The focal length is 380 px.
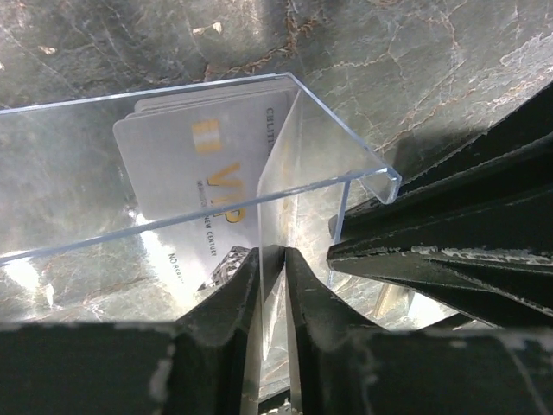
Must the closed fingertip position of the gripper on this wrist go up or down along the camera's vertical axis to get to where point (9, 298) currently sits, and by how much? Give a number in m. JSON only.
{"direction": "down", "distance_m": 0.018}

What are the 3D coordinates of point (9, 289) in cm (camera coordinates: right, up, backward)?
(-10.7, -3.3, -14.9)

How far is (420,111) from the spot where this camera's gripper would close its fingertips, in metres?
0.090

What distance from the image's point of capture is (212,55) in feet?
0.390

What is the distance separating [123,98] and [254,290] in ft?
0.239

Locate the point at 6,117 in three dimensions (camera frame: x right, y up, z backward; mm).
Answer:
(-79, 26, -109)

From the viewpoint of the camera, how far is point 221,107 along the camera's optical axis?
0.131 meters

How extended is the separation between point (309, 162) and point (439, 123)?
0.067 meters

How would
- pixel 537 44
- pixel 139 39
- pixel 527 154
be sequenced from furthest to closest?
pixel 537 44, pixel 139 39, pixel 527 154

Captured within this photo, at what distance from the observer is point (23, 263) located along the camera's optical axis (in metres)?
0.144

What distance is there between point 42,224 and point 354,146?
0.122 metres

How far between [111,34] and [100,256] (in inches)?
3.49

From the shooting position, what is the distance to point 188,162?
139 mm

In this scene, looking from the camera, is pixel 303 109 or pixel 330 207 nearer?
pixel 303 109

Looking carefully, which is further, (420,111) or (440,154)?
(440,154)

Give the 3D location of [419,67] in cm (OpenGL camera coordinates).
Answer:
(5.7, 5.6, -14.9)

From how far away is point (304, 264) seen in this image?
4.79 inches

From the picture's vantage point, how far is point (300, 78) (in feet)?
0.440

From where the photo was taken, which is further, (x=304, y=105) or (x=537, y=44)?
(x=537, y=44)

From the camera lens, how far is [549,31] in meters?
0.161

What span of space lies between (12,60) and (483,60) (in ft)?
0.563

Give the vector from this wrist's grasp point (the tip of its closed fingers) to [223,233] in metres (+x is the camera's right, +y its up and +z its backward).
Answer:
(-0.022, 0.008, -0.012)

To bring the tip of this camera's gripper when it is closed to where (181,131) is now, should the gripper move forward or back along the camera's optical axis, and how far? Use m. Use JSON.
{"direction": "back", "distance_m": 0.018}

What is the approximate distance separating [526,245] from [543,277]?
30 mm

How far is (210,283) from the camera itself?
184mm

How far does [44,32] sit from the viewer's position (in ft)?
0.327

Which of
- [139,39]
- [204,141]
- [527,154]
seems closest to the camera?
[527,154]
